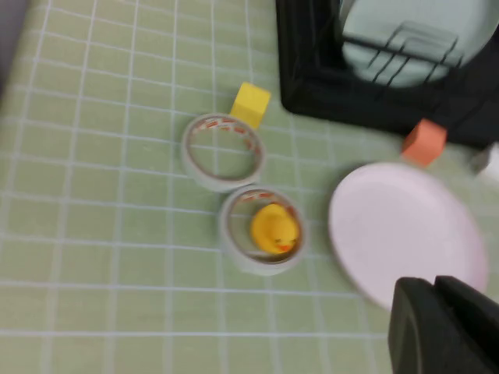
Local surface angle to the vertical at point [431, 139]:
88 deg
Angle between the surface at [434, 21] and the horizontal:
82 deg
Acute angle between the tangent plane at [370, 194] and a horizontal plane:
1 deg
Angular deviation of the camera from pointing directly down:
35 deg
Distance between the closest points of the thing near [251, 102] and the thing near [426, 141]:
18 cm
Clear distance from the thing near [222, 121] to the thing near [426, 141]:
19 cm
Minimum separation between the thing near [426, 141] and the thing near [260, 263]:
18 cm
